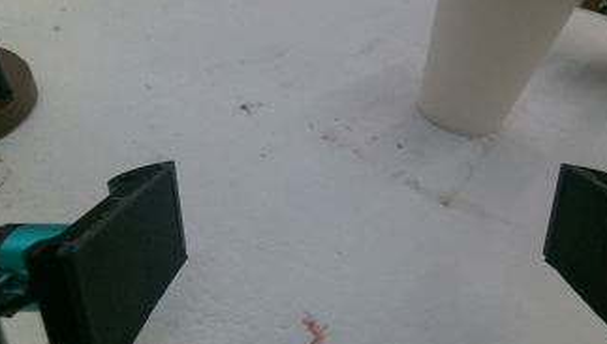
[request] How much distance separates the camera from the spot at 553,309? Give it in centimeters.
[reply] approximately 14.8 cm
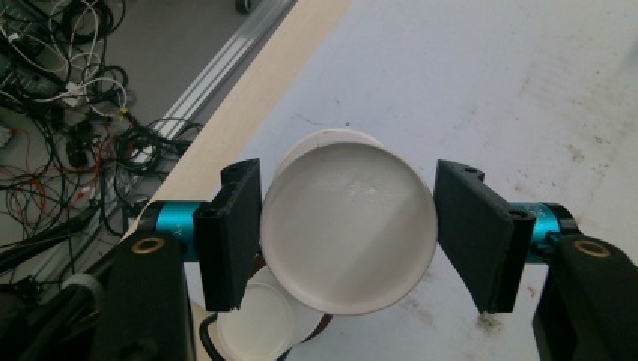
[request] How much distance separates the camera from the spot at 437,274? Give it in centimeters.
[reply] approximately 35.5 cm
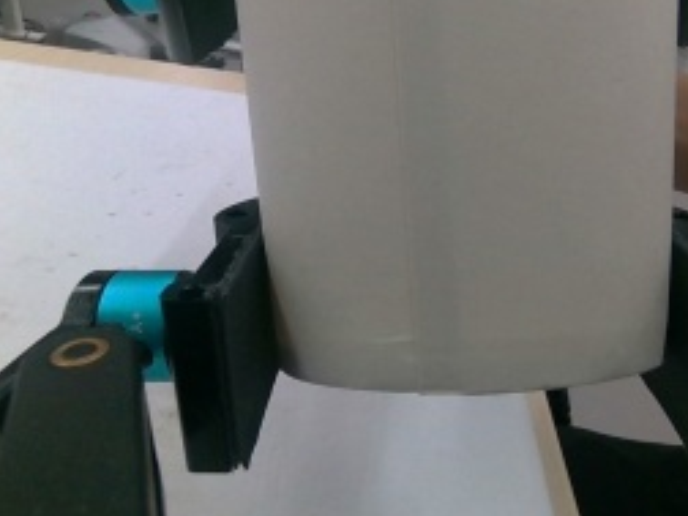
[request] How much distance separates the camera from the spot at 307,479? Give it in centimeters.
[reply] approximately 21.8 cm
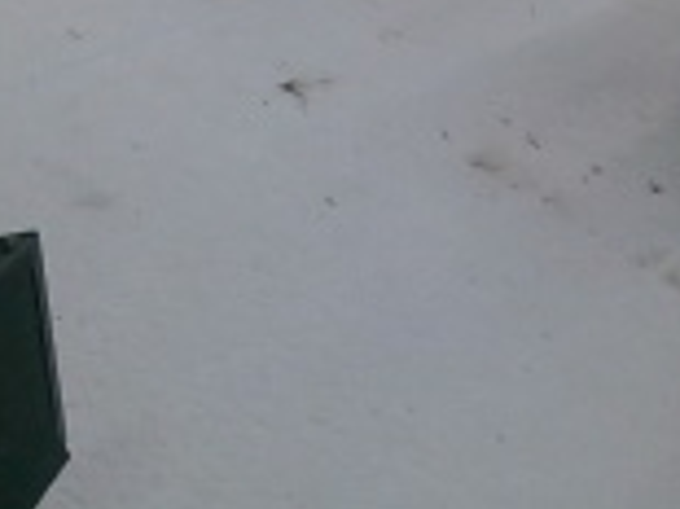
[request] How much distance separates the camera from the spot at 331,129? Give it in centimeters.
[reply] approximately 21.9 cm
